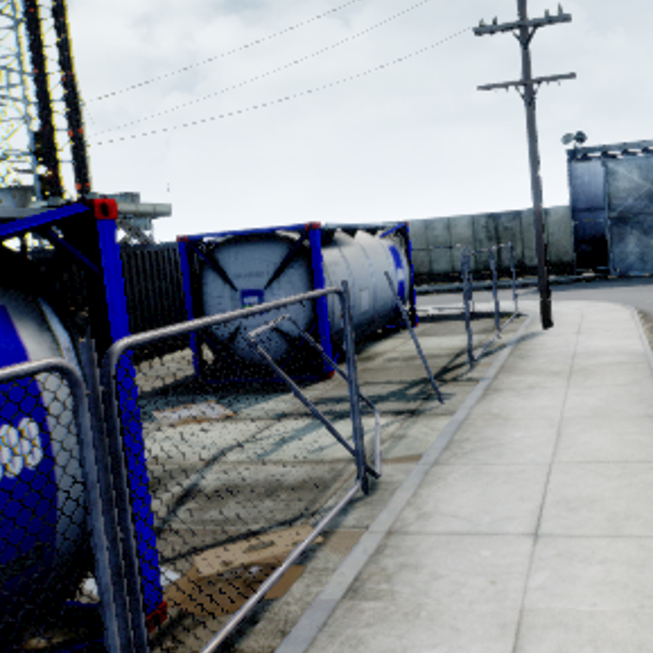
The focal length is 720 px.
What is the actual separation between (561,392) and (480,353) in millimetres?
3308

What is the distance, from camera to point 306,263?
14.2 metres

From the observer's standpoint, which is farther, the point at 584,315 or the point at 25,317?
the point at 584,315

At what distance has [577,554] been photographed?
5.52 m

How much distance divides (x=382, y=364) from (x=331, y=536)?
859 cm

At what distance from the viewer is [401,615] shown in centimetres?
504

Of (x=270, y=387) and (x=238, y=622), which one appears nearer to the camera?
(x=238, y=622)

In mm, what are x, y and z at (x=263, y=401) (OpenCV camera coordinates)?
(-1003, 1268, 12792)

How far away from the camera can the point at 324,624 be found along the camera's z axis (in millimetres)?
5091

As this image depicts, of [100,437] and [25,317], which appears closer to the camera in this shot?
[100,437]

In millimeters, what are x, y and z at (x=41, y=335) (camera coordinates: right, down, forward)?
(-1710, 46, 4745)

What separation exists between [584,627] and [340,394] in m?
8.21

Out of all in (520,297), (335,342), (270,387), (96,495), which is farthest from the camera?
(520,297)

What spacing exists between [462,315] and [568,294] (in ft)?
21.4

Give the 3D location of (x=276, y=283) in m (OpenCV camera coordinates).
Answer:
(-0.88, -0.85, 14.29)

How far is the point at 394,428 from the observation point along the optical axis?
32.6 feet

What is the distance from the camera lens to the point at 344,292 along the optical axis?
7.25 metres

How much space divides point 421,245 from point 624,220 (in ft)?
33.4

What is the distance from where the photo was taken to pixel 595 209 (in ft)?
109

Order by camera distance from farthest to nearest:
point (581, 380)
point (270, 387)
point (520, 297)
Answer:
1. point (520, 297)
2. point (270, 387)
3. point (581, 380)

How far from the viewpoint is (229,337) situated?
1489cm

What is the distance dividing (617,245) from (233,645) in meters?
32.5

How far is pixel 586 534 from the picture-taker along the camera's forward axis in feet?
19.2
